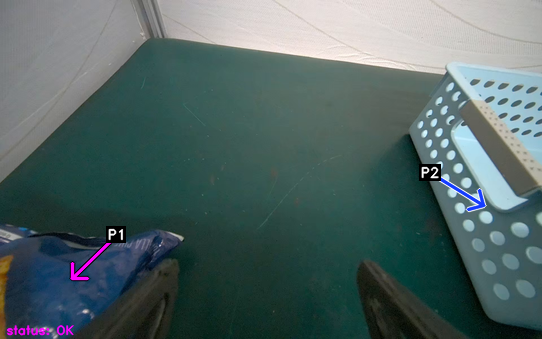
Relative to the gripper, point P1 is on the left.
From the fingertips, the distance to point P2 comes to 17.3 cm.
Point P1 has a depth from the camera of 9.5 cm.
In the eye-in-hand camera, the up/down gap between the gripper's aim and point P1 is 0.3 cm down.
